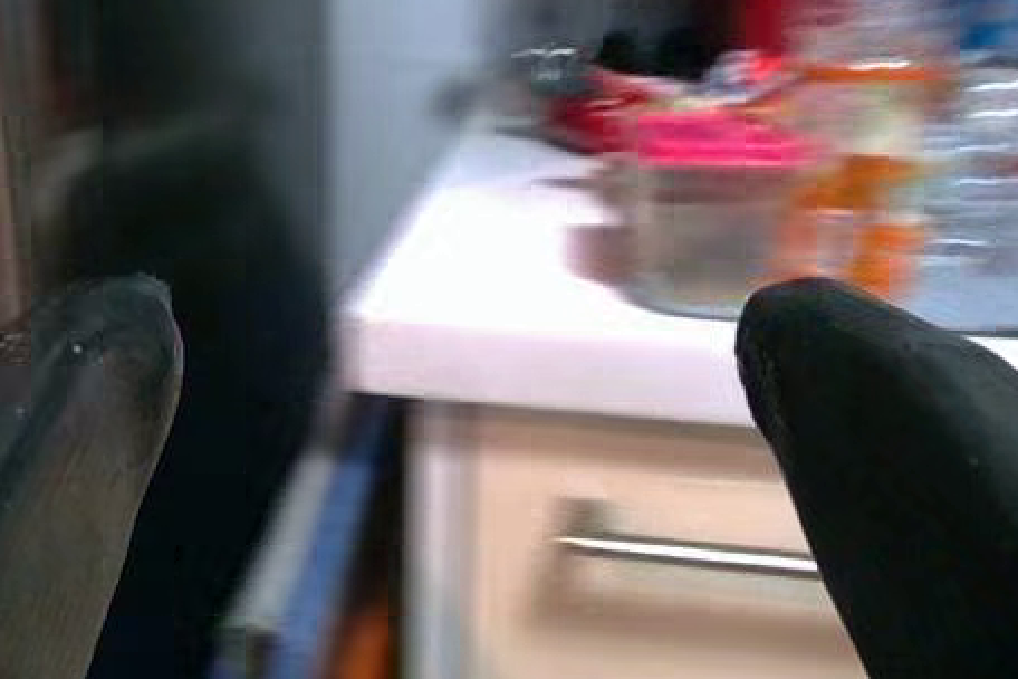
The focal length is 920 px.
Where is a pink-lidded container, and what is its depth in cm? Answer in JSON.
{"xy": [717, 173], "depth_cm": 35.6}
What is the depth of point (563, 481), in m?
0.37
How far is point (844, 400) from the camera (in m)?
0.08
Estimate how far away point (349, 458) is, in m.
0.41
